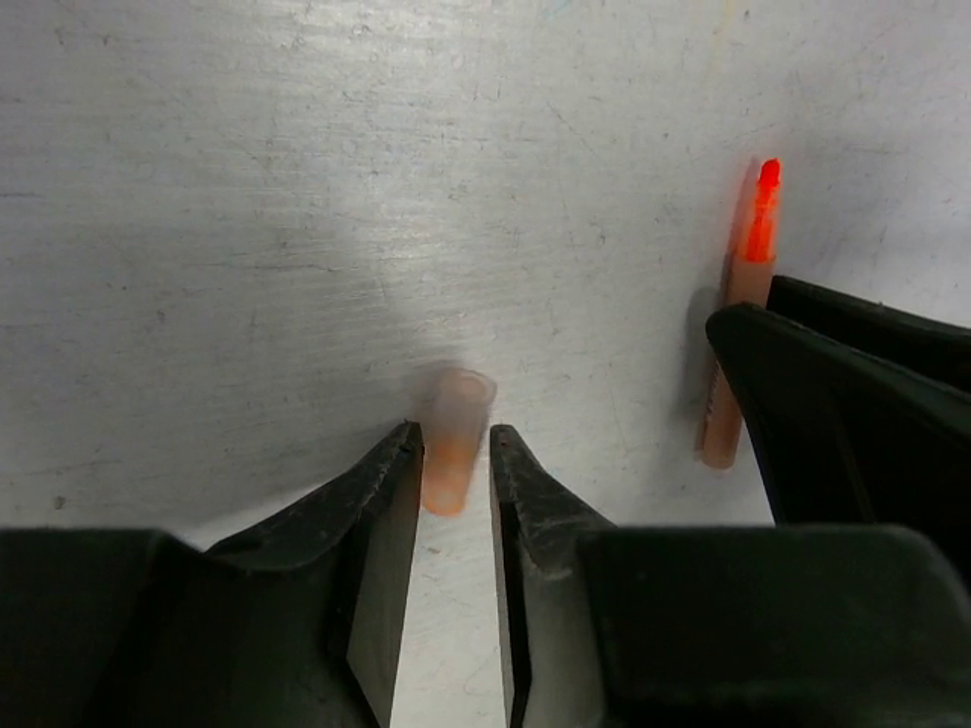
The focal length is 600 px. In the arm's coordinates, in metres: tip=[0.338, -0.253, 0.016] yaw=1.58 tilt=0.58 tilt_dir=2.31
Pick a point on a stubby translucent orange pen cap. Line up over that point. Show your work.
Stubby translucent orange pen cap: pixel (457, 422)
Spot straight below the gripper: (445, 427)
Offset right in the picture: about 0.003 m
Offset up in the picture: about 0.001 m
Picture right, in the arm's axes = (cos(yaw), sin(yaw)) = (cos(1.58), sin(1.58)) = (-0.009, 1.000)
Picture up, in the arm's axes = (-sin(yaw), cos(yaw)) = (-1.000, -0.009)
Move = offset right * picture right + offset up * picture up = 0.003 * (-0.009, 1.000) + 0.001 * (-1.000, -0.009) = (-0.001, 0.003) m
New position = tip + move = (0.338, -0.253) + (-0.001, 0.003) = (0.337, -0.250) m
Length of the move = sqrt((-0.001)^2 + 0.003^2) = 0.003 m
Lined up before the move (within 0.02 m)? 0.003 < 0.02, so yes
